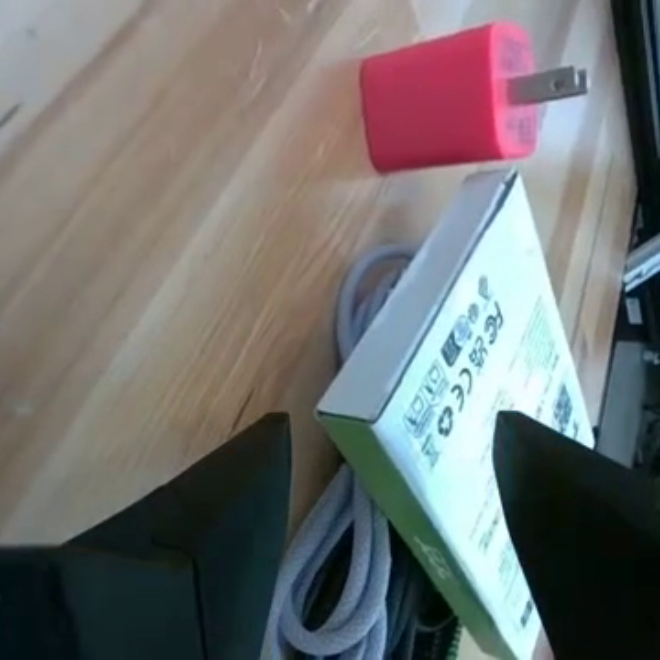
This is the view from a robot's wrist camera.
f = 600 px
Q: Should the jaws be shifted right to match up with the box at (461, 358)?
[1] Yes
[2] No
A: [1] Yes
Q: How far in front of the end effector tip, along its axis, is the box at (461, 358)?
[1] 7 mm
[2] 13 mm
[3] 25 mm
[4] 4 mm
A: [3] 25 mm
